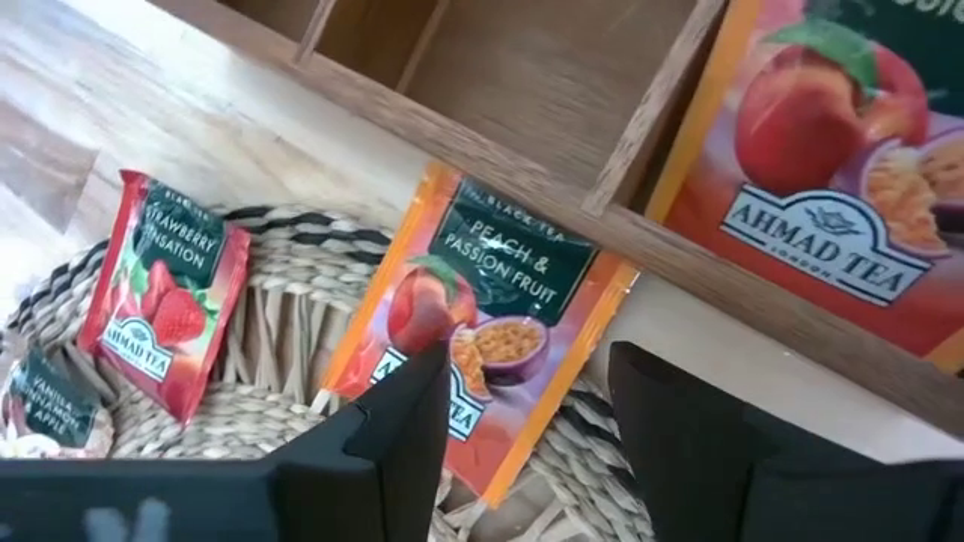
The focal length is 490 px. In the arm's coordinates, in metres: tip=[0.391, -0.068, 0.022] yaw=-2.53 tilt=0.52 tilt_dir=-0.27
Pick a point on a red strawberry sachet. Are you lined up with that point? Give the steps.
Red strawberry sachet: pixel (158, 286)
Going straight down, the gripper lands at: (553, 347)
Offset right in the picture ≈ -0.141 m
Offset up in the picture ≈ 0.016 m
Picture right, in the arm's axes = (cos(yaw), sin(yaw)) = (cos(-2.53), sin(-2.53)) = (-0.819, -0.574)
Picture up, in the arm's axes = (-sin(yaw), cos(yaw)) = (0.574, -0.819)
Move = offset right * picture right + offset up * picture up = -0.141 * (-0.819, -0.574) + 0.016 * (0.574, -0.819) = (0.125, 0.068) m
Target = tip + move = (0.391, -0.068) + (0.125, 0.068) = (0.516, 0.000) m
Length of the move = sqrt(0.125^2 + 0.068^2) = 0.142 m
Lined up (within 0.02 m)? 0.142 >= 0.02, so no
